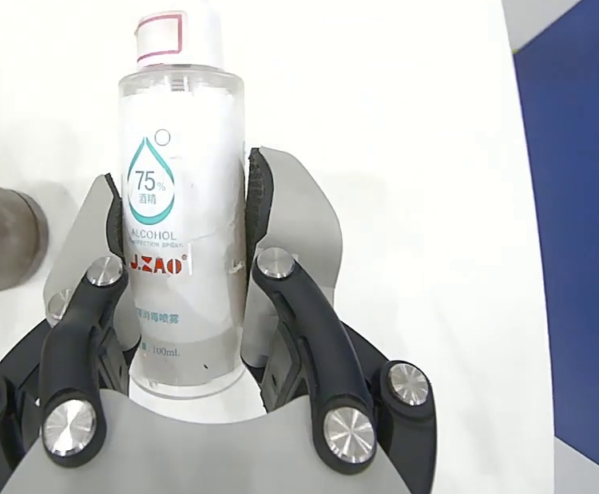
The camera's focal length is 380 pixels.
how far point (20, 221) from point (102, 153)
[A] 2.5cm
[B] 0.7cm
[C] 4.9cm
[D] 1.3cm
C
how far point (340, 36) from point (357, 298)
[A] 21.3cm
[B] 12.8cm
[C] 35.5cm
B
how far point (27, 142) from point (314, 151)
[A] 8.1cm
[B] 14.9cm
B
